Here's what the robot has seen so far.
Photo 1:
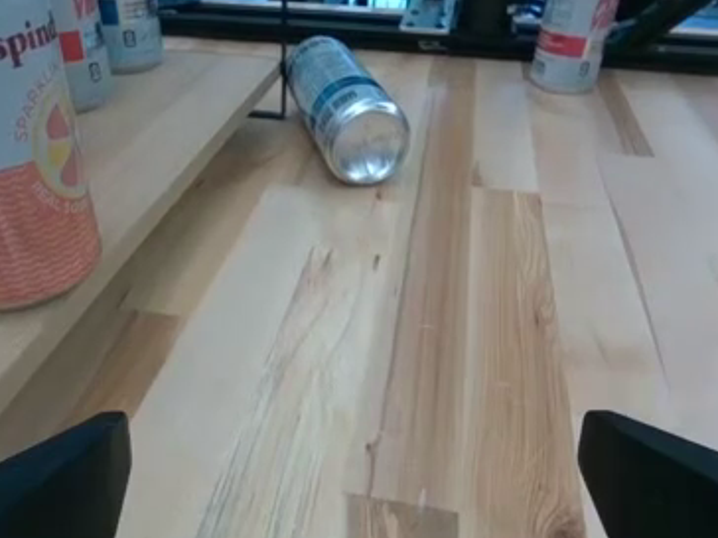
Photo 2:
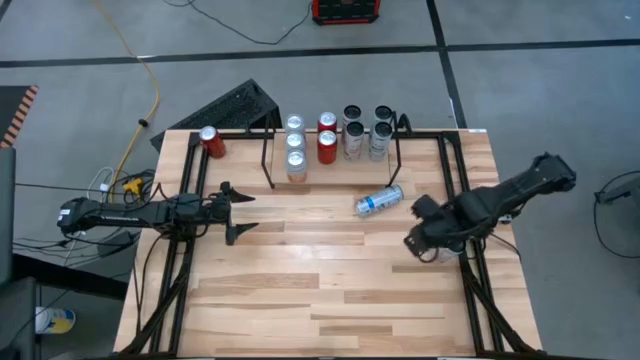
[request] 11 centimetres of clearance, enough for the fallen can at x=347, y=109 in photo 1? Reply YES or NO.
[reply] YES
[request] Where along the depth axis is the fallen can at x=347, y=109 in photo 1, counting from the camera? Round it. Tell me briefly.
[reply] Roughly 41 centimetres from the viewpoint.
